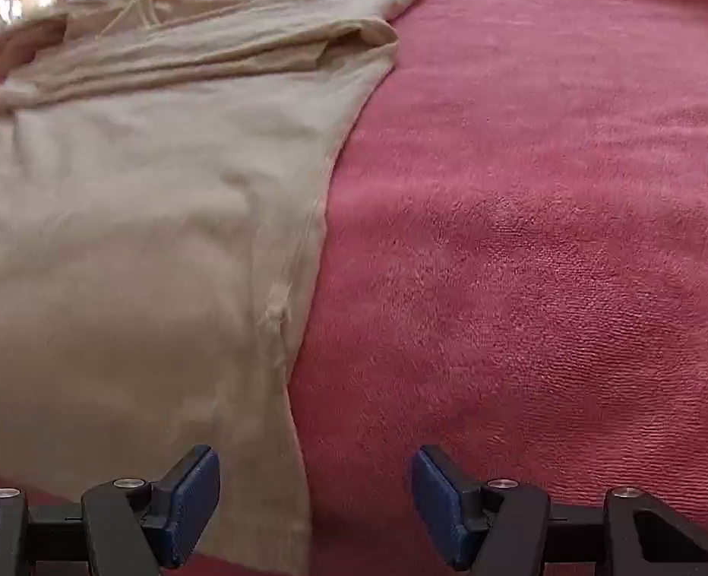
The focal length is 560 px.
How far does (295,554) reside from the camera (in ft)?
0.57

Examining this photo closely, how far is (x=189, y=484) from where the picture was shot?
103mm

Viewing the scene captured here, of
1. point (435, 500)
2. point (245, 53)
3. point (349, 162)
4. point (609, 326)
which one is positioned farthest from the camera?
point (245, 53)

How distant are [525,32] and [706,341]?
30.3 centimetres

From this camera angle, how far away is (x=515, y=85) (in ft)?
1.03

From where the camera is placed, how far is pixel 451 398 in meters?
0.17

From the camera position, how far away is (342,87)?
31.5 centimetres

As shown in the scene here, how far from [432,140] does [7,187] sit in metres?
0.26

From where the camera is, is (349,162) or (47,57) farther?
(47,57)

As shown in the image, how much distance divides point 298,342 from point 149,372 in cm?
5.7

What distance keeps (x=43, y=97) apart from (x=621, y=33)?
1.559ft

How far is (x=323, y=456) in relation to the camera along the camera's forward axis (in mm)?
176

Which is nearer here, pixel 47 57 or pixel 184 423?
pixel 184 423

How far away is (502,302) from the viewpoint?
0.623 ft

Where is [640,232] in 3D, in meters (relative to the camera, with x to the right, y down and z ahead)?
(0.112, -0.023, 0.203)

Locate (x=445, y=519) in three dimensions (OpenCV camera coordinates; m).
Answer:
(0.017, 0.042, 0.098)

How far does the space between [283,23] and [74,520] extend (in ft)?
1.39

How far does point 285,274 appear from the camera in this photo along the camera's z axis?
211 mm

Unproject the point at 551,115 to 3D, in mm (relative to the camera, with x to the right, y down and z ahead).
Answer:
(106, -92, 282)

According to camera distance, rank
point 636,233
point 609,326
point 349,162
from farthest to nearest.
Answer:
point 349,162, point 636,233, point 609,326

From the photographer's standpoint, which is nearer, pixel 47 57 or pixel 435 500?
pixel 435 500

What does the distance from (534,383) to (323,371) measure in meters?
0.07

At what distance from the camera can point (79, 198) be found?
0.914 ft
